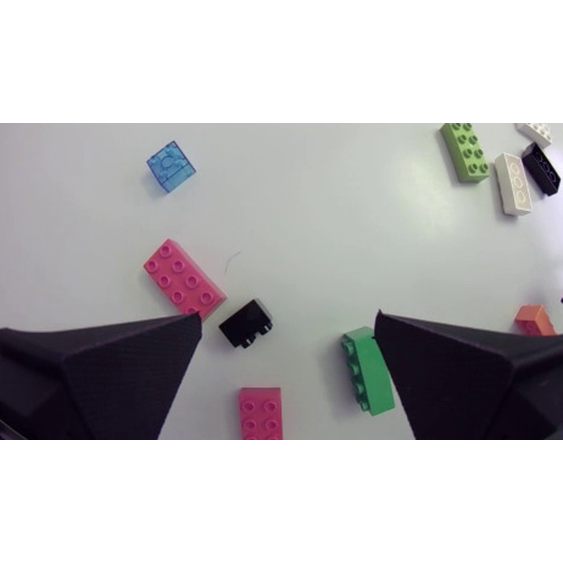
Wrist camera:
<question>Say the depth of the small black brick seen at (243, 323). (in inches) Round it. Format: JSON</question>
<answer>{"value_in": 7}</answer>
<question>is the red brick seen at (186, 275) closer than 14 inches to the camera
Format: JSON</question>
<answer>{"value": true}</answer>
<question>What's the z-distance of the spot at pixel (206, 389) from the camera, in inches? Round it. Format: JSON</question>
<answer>{"value_in": 8}</answer>
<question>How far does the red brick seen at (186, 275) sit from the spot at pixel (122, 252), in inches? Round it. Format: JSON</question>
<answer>{"value_in": 3}</answer>
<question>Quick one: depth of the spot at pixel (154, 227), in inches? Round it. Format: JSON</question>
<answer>{"value_in": 9}</answer>
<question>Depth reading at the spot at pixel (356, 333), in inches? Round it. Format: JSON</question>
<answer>{"value_in": 8}</answer>
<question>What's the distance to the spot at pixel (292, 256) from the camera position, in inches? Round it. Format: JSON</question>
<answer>{"value_in": 8}</answer>
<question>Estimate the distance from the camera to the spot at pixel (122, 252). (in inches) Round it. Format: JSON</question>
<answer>{"value_in": 9}</answer>
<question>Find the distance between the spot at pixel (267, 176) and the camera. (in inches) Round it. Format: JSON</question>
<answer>{"value_in": 9}</answer>
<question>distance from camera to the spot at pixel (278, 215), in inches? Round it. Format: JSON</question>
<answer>{"value_in": 9}</answer>
